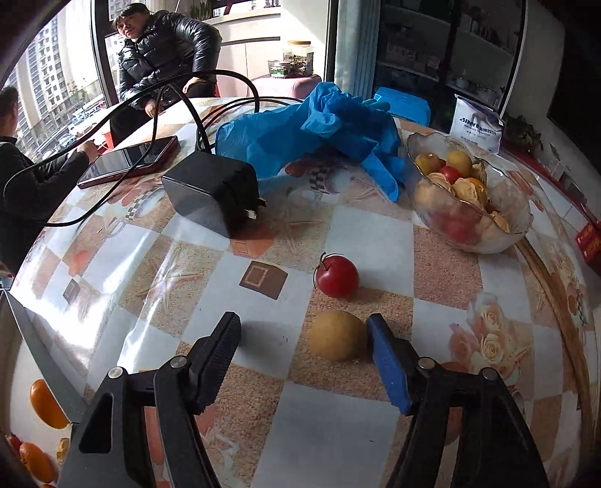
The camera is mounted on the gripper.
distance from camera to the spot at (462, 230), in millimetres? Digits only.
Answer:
130
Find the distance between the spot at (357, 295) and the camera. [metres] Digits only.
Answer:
0.134
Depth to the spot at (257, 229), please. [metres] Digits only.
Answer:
0.160
